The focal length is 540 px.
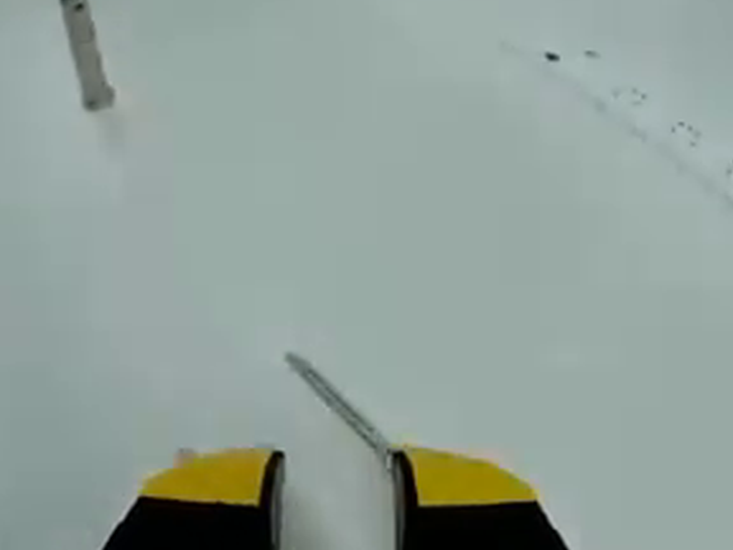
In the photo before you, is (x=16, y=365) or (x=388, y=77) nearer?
(x=16, y=365)

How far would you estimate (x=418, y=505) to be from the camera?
0.283 ft

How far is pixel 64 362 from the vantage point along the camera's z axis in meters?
0.16

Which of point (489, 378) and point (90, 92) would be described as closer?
point (489, 378)

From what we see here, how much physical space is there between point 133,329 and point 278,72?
0.16 metres

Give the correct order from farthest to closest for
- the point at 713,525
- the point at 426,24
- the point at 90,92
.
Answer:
the point at 426,24 > the point at 90,92 > the point at 713,525

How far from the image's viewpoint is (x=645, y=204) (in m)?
0.23

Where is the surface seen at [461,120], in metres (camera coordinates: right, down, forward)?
(0.047, -0.074, 0.253)

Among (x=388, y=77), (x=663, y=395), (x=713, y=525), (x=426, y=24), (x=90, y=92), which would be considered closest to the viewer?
(x=713, y=525)

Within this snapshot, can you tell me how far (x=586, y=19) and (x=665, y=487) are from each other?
334mm

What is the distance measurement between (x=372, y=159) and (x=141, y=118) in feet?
0.38

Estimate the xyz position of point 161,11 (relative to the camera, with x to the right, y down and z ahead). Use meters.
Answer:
(-0.135, -0.173, 0.307)

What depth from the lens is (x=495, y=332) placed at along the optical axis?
0.18 m

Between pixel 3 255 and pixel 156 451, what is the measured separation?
108mm

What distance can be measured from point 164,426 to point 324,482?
2.01 inches

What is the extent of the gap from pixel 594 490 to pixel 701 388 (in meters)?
0.06

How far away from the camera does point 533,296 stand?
0.19 metres

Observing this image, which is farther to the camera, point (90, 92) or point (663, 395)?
point (90, 92)

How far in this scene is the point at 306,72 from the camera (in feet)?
0.88

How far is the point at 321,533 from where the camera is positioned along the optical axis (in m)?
0.14

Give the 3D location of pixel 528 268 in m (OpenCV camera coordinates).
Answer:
(0.062, -0.002, 0.201)

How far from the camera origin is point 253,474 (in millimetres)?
97

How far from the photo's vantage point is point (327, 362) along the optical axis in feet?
0.56
